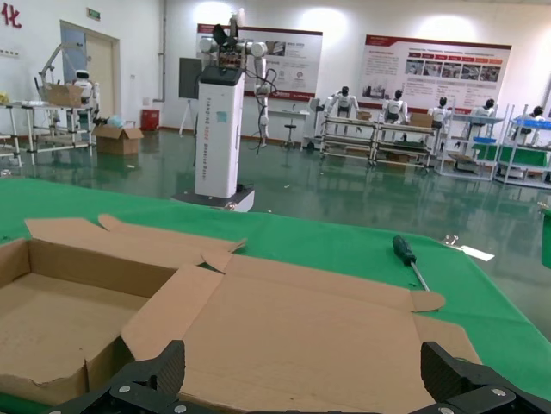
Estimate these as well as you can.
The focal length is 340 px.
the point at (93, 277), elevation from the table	1.6 centimeters
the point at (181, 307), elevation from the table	6.1 centimeters
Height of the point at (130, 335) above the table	6.7 centimeters
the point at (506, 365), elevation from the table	0.0 centimeters
